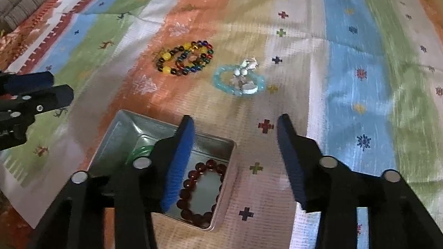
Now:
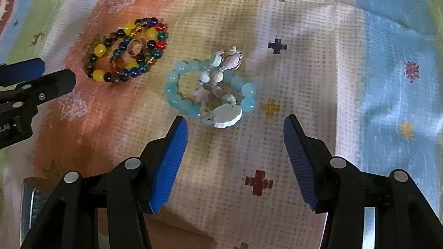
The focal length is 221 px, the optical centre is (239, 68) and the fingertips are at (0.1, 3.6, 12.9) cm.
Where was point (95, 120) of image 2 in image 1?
[162, 94]
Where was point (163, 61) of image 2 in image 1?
[211, 64]
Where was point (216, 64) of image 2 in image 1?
[243, 65]
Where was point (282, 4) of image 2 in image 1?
[280, 38]
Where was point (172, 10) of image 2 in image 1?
[215, 39]
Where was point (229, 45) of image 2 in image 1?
[251, 57]
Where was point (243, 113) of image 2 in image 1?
[257, 91]
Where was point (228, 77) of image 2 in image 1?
[249, 73]
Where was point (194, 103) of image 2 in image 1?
[230, 85]
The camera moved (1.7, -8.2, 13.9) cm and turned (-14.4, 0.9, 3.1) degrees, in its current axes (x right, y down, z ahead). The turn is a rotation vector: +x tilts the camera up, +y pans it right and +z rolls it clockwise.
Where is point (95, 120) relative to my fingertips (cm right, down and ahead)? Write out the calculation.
Match in image 1: (162, 94)
Lens distortion: too large to triangulate
Depth: about 17.2 cm
Right of the camera: about -13.6 cm
Down from the camera: about 4.9 cm
Offset = (right, down, depth) - fingertips = (-13.6, 4.9, 17.2) - (0.1, 3.6, 12.9) = (-13.7, 1.3, 4.3) cm
Is that point where the fingertips would close? no
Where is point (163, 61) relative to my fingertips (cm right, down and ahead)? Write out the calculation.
Match in image 1: (211, 64)
Lens distortion: small
Without the rotation = (211, 64) rotated by (14.4, -0.9, -3.1) degrees = (205, 9)
Shift in y = 9 - 61 = -52 px
Pixels from centre = 9 - 68 = -59 px
Depth = (focal length * move down - pixels from centre * move ahead) / shift = (221 * (-8.2) - (-59) * 13.9) / (-52) = (-1812.2 - (-820.1)) / (-52) = -992.1 / (-52) = 19.1 cm
Right of the camera: about -6.7 cm
Down from the camera: about -0.7 cm
Offset = (right, down, depth) - fingertips = (-6.7, -0.7, 19.1) - (0.1, 3.6, 12.9) = (-6.8, -4.3, 6.2) cm
Is that point where the fingertips would close? no
